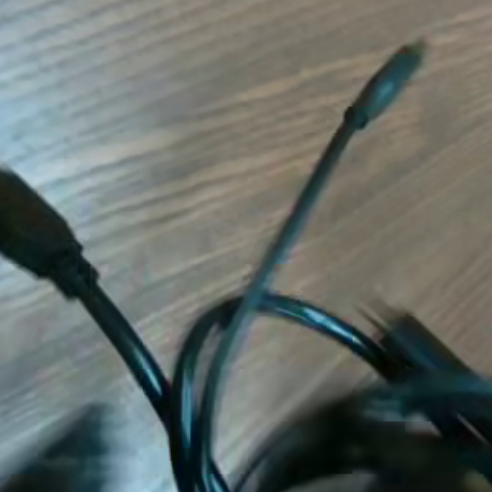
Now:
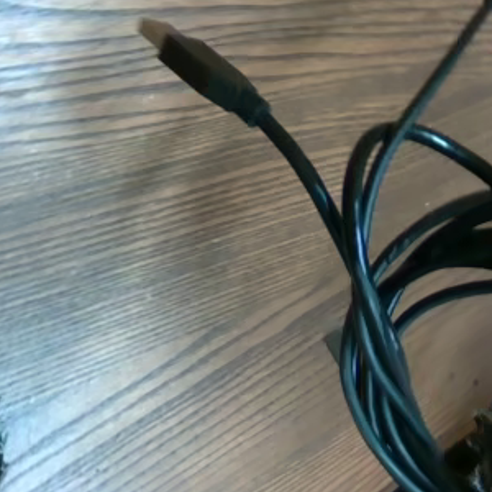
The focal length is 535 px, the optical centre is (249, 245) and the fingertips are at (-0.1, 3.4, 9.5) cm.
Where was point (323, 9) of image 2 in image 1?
[208, 139]
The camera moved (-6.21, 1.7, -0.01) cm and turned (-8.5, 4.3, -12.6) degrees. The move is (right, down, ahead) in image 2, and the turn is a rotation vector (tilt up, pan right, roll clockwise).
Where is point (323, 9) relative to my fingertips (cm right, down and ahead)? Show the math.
Match in image 1: (208, 139)
Lens distortion: small
With the camera's turn undone = (208, 139) rotated by (8.5, -4.3, 12.6) degrees = (199, 41)
Disparity in x = 199 - 323 = -124 px
Pixels from centre = 199 - 249 = -50 px
Depth = (focal length * move right - pixels from centre * move ahead) / disparity = (535 * (-6.21) - (-50) * (-0.01)) / (-124) = (-3322.35 - 0.5) / (-124) = -3322.85 / (-124) = 26.8 cm
Right of the camera = (x - centre x) * depth / focal length = (323 - 249) * 26.8 / 535 = 3.7 cm
Down from the camera = (y - centre y) * depth / focal length = (9 - 245) * 26.8 / 535 = -11.8 cm
Offset = (right, down, depth) - fingertips = (3.7, -11.8, 26.8) - (-0.1, 3.4, 9.5) = (3.8, -15.2, 17.3) cm
Would the fingertips close on that exact spot? no
